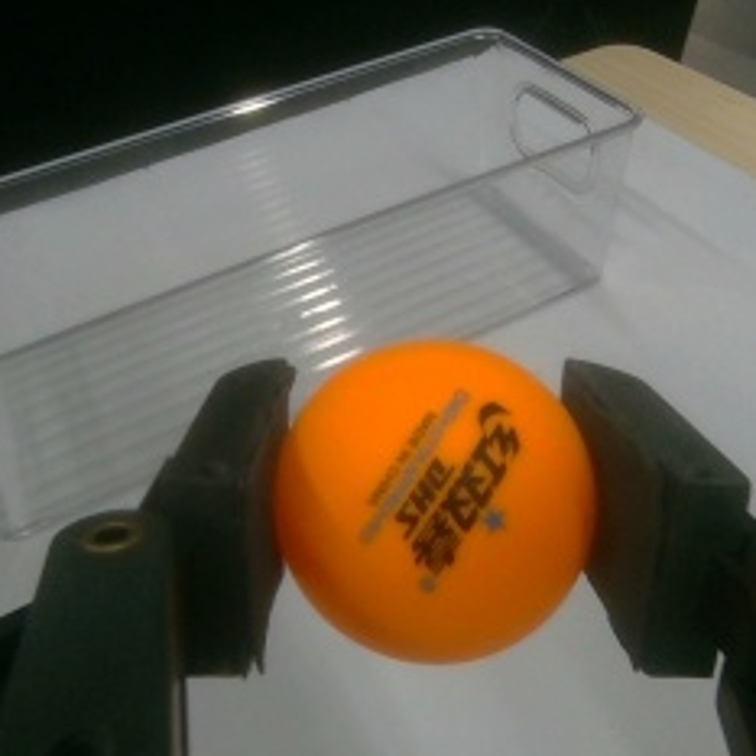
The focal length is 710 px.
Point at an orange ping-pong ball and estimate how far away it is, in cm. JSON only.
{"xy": [433, 488], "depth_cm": 7.4}
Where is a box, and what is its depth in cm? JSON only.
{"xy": [390, 219], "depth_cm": 21.8}
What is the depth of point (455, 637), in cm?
7.4
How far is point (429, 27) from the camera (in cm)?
129.0
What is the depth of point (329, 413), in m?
0.08
